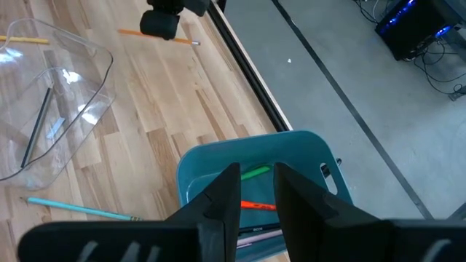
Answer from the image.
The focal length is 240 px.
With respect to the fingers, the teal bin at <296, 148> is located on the right.
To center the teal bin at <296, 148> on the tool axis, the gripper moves 10.7 cm right and 14.2 cm down.
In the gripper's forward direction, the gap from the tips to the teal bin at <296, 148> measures 33.4 cm.
